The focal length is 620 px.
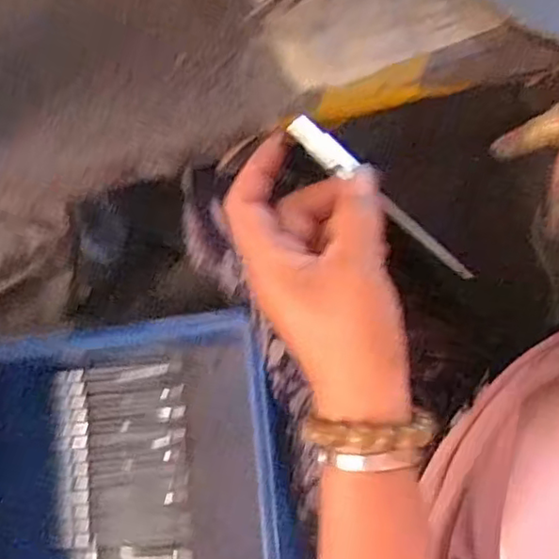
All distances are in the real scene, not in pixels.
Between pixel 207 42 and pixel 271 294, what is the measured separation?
0.149 meters

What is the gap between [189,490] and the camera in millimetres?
606

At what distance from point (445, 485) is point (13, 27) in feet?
1.260

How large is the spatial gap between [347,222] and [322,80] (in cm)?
8.7

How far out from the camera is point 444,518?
1.262 feet

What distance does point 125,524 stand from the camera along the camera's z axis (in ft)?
1.947

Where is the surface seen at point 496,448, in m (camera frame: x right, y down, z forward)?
(0.136, 0.106, 0.378)

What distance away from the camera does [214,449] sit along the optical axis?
2.006ft

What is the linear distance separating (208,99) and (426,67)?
0.122 m

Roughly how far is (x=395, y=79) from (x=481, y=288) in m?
0.329

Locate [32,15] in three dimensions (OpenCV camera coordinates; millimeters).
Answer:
(-141, -152, 369)

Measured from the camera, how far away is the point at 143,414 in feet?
2.000

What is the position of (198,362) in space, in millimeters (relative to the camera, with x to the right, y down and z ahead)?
(-78, 83, 613)

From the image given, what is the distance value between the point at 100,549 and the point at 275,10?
49.9cm

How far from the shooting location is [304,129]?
1.104 ft

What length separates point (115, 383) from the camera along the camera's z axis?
610mm

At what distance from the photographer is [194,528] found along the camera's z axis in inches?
23.70

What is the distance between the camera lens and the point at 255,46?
346 mm
